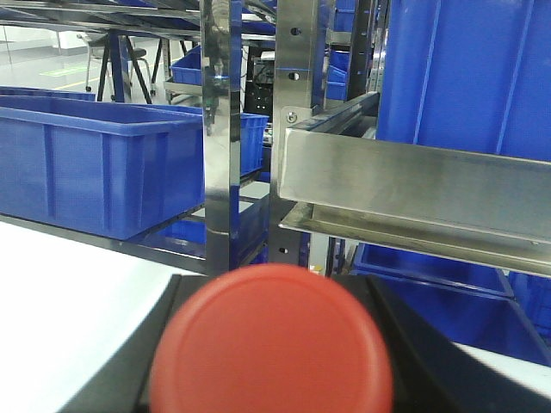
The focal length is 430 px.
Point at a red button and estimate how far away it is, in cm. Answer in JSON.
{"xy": [272, 337], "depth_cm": 7.6}
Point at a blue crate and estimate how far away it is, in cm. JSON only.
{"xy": [109, 169], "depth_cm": 60.0}
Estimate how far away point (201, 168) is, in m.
0.791
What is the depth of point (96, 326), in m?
0.398
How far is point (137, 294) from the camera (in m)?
0.444
